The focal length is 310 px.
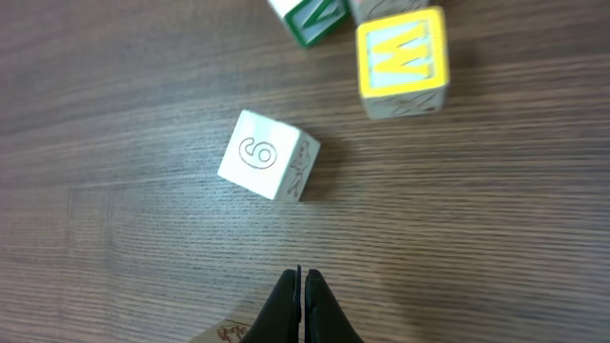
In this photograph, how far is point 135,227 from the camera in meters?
0.182

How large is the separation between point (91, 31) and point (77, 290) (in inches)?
6.91

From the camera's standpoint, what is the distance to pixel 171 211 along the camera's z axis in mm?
174

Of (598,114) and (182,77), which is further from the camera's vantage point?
(182,77)

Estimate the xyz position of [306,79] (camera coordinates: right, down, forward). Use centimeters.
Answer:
(0.2, -4.6, 15.7)

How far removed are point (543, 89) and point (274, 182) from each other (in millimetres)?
114

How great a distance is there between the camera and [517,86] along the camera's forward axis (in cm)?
12.5

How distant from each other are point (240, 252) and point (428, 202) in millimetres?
93

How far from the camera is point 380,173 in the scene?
0.139 meters

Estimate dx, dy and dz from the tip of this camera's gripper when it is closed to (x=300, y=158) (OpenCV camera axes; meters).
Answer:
(0.000, -0.040, 0.036)

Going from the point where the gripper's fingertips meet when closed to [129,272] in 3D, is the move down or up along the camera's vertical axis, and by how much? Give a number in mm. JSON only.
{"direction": "down", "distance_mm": 24}

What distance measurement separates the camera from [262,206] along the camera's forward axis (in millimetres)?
156

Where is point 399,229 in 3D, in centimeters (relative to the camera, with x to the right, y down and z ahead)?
(4.2, 2.5, 13.3)

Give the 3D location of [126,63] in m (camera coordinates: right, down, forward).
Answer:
(-0.116, -0.071, 0.202)

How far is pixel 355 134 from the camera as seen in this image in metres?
0.145

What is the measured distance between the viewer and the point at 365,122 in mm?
144

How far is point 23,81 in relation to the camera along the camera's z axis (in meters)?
0.237

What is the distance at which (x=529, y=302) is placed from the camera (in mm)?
115

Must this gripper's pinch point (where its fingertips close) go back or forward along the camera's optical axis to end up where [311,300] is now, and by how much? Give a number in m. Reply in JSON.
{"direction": "back", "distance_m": 0.023}

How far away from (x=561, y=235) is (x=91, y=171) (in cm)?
25.1

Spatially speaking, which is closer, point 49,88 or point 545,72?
point 545,72

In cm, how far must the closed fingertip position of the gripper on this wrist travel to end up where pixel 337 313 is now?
3.1

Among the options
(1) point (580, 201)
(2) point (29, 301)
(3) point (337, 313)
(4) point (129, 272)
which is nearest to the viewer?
(3) point (337, 313)

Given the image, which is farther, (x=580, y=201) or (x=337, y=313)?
(x=580, y=201)

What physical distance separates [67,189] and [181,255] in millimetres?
104

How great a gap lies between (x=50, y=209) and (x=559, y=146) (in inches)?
11.30

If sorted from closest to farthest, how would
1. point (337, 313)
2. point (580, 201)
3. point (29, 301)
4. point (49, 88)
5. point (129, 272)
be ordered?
point (337, 313), point (580, 201), point (129, 272), point (29, 301), point (49, 88)
